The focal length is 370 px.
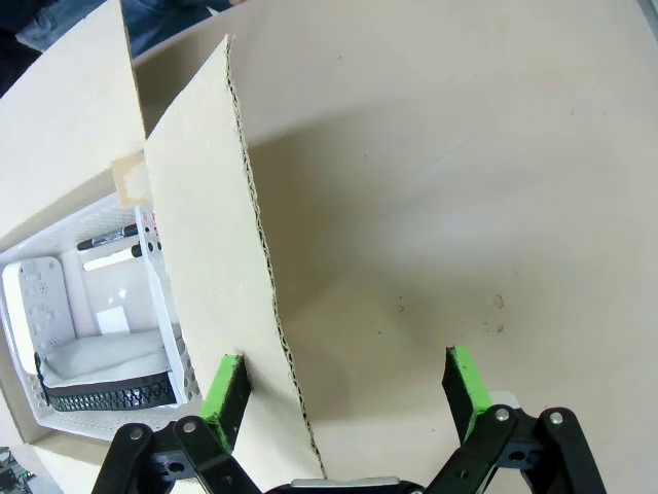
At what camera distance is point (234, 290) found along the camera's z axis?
0.136 m

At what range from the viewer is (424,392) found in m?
0.285

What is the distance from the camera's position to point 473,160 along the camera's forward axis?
258 millimetres

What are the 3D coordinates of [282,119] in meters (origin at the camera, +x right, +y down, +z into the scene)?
(-0.039, -0.111, 0.292)

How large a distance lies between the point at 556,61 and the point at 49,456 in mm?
662

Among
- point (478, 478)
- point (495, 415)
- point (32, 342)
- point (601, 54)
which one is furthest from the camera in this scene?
point (32, 342)

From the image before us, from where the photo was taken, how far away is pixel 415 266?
27.8cm

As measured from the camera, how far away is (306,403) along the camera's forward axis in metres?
0.312

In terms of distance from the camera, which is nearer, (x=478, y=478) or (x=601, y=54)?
(x=478, y=478)

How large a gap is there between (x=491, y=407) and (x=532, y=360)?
0.676ft

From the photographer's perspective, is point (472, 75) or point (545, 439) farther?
point (472, 75)

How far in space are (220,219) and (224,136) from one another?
0.031 metres

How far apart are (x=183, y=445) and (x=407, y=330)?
221 millimetres

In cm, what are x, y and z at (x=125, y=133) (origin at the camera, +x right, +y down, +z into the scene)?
(-13.6, -8.1, 21.4)

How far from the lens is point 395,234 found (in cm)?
27.9

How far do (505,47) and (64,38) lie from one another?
349mm

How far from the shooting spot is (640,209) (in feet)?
0.740

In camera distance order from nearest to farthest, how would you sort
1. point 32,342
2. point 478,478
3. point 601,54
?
point 478,478 < point 601,54 < point 32,342

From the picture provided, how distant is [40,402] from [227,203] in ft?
1.383

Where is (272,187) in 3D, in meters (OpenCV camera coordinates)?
(-0.046, -0.055, 0.299)

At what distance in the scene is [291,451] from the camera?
13.2 cm

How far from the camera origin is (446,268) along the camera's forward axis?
272 millimetres

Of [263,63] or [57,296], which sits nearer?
[263,63]
